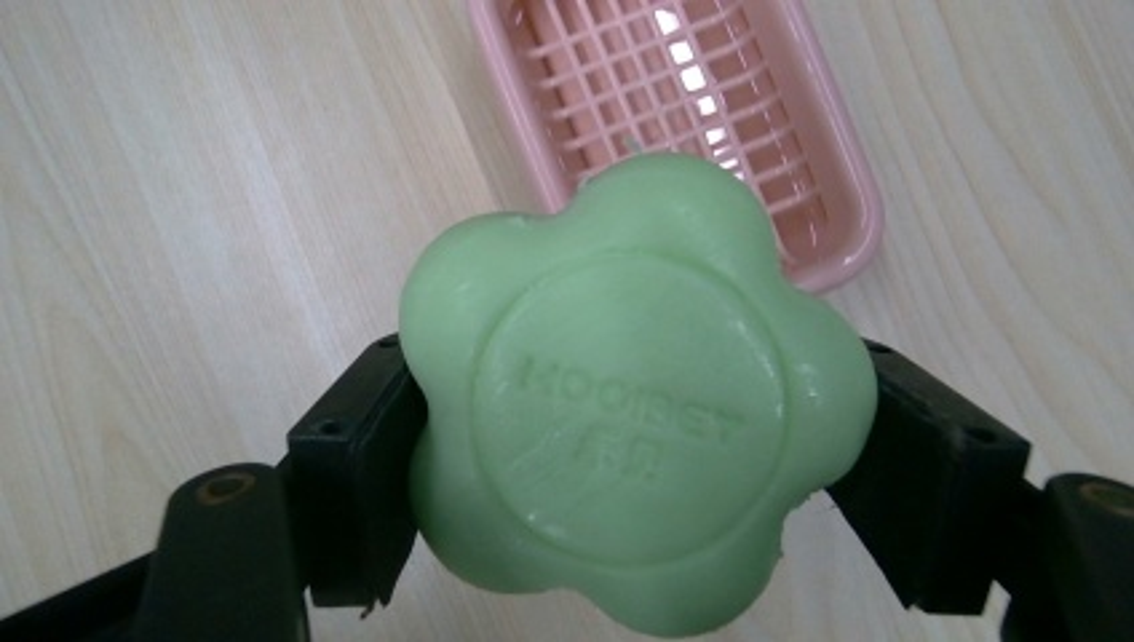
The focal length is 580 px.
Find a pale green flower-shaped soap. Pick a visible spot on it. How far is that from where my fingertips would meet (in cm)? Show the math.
Where the fingertips would meet: at (611, 365), depth ≈ 11.2 cm
Pale green flower-shaped soap: at (648, 383), depth ≈ 6.8 cm
Ahead = object depth - fingertip depth = 6.8 - 11.2 = -4.4 cm
Right of the fingertips ≈ 0.1 cm
Down from the fingertips ≈ -0.1 cm
Straight-line distance = √(ahead² + right² + down²) = √((-4.4)² + 0.1² + (-0.1)²) = 4.4 cm
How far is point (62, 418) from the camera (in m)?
0.18
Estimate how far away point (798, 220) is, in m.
0.17
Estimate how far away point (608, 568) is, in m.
0.07
